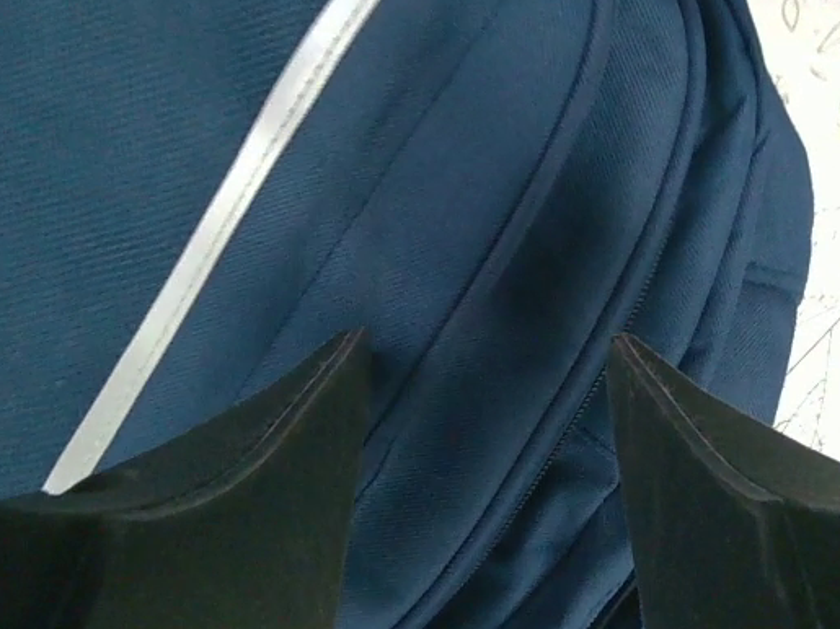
Question: what depth is the bag @ (88, 251) at
[cm] Use a full sentence.
Answer: Seen from the camera, the bag @ (88, 251) lies at a depth of 15.8 centimetres.

Question: Q: lateral offset of the bag @ (88, 251) from the end effector's fingertips. [cm] Use a full sentence.
Answer: Measured sideways from the fingers, the position of the bag @ (88, 251) is 9.2 centimetres left.

